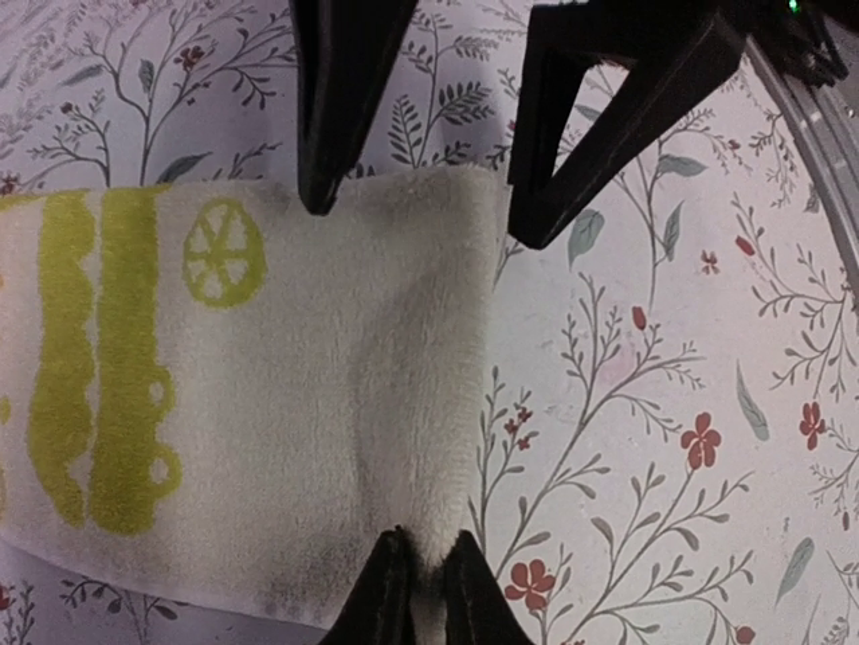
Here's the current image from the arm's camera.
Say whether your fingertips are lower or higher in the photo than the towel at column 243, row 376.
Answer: Lower.
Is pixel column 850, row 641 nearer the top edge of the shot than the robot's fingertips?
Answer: No.
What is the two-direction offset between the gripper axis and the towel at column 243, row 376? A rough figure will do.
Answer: 5 centimetres left, then 2 centimetres up.
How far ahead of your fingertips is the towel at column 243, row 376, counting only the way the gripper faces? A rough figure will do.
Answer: 4 centimetres.
